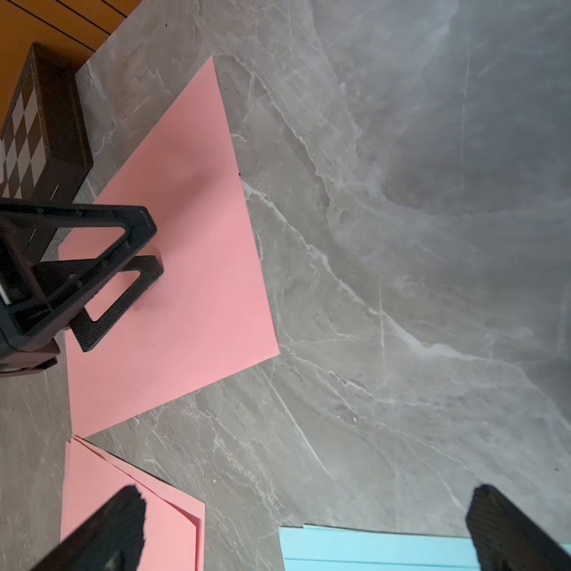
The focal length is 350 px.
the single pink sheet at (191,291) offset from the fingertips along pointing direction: 0.170 m.
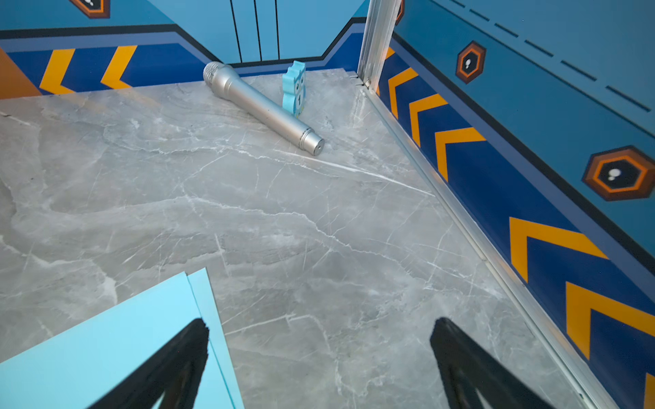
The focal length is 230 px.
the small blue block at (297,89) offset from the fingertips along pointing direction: 0.313 m.
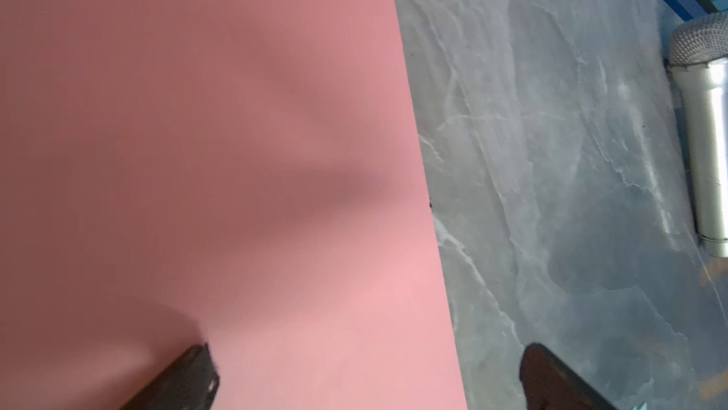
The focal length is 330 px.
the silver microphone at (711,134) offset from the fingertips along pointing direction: 0.229 m.
